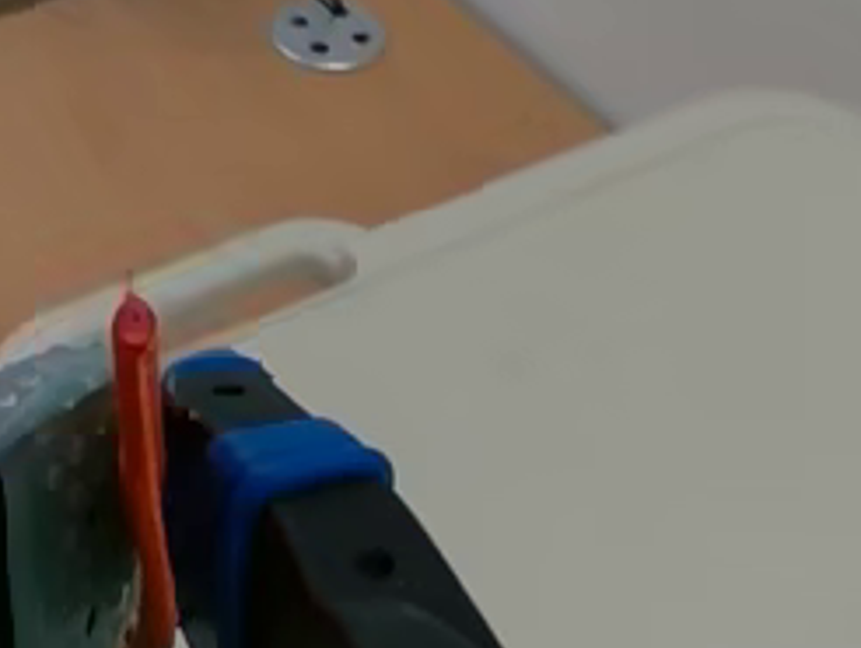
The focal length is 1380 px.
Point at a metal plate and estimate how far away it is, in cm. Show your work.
Location: (323, 43)
Opposite edges: (274, 36), (383, 36)
Size in pixels = 383 − 274 = 109 px
Actual size ≈ 7.0 cm
Distance = focal length × actual size / size in pixels = 1380 × 7.0 / 109 = 88.6 cm
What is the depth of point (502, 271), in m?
0.450
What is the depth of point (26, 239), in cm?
74.7
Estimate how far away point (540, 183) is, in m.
0.476
